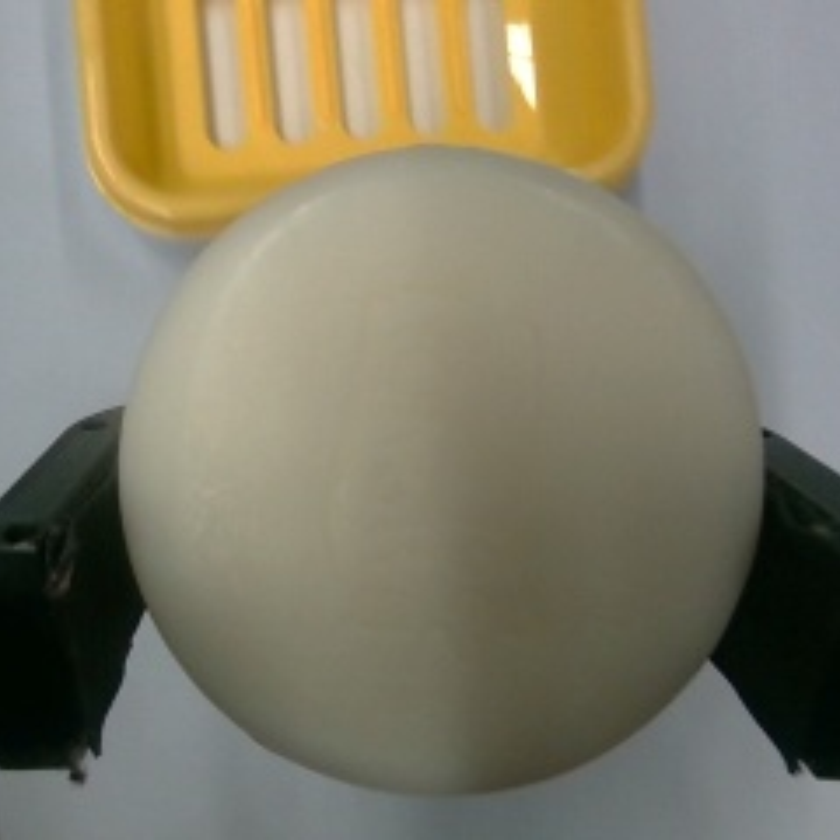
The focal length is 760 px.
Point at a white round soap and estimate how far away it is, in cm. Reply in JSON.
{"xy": [442, 467], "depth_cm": 5.9}
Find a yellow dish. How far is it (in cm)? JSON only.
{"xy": [246, 92], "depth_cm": 19.5}
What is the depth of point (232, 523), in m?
0.06
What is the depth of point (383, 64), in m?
0.20
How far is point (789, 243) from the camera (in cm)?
21.6
